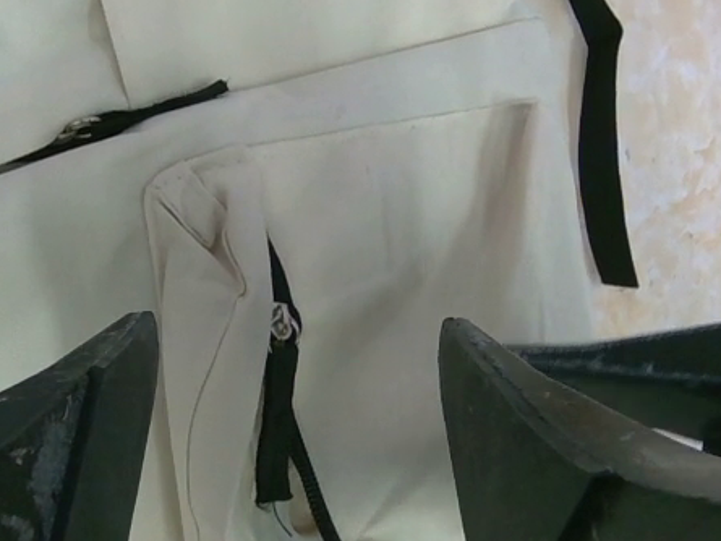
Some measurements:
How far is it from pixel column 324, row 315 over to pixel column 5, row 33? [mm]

131 mm

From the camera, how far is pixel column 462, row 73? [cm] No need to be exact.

28 cm

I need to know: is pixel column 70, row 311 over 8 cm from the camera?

yes

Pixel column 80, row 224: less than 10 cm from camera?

no

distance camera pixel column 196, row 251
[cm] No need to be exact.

21 cm

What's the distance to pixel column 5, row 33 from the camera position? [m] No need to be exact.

0.20 m

